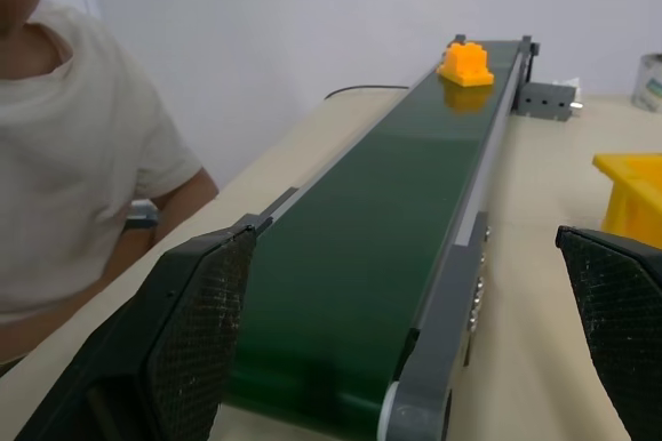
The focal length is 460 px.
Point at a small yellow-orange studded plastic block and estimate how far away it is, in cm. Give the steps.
Location: (463, 66)
Opposite edges: (465, 43), (465, 86)
Size in pixels = 86 - 43 = 43 px
Real size: about 4.4 cm
Depth = focal length * real size / size in pixels = 460 * 4.4 / 43 = 47.1 cm
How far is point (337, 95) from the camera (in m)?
0.719
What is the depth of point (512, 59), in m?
0.547
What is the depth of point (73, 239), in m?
0.586
